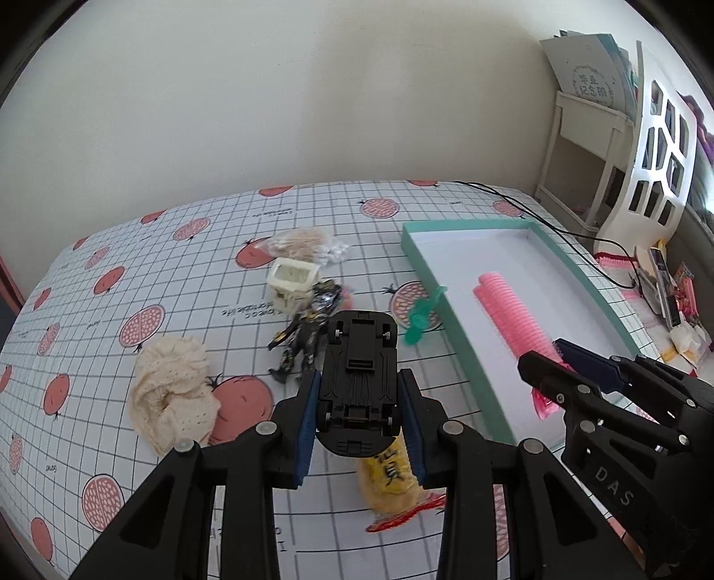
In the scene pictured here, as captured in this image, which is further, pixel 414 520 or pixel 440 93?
pixel 440 93

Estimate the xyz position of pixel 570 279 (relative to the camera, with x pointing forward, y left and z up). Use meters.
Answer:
(0.293, -0.298, 0.038)

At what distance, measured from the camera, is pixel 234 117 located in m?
0.415

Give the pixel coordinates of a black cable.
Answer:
[558,228]

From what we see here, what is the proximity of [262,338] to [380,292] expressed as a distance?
0.132 meters

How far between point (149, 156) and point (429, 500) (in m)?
0.763

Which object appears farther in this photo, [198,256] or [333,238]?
[198,256]

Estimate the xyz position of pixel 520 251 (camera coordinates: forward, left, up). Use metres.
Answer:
(0.345, -0.243, 0.081)

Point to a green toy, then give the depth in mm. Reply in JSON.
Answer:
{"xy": [420, 319], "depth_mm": 224}

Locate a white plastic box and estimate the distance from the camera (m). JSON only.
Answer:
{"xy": [292, 283], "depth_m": 0.268}

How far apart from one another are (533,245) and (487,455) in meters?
0.407

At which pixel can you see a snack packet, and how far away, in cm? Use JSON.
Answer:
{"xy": [388, 478], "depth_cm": 14.4}

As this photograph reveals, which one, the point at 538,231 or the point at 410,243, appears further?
the point at 538,231

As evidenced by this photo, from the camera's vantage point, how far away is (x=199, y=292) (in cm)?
29.8

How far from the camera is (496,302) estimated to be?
0.620 feet

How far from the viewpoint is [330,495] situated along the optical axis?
0.159 metres

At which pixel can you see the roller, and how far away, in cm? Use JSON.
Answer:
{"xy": [513, 312], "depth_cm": 17.6}

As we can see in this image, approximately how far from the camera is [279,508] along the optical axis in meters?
0.150

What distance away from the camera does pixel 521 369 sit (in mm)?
146

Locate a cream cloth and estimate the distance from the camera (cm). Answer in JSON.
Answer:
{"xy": [174, 397], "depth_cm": 17.4}

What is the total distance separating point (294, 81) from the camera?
383 millimetres

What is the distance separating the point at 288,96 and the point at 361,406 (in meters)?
0.556

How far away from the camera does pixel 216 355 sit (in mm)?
238
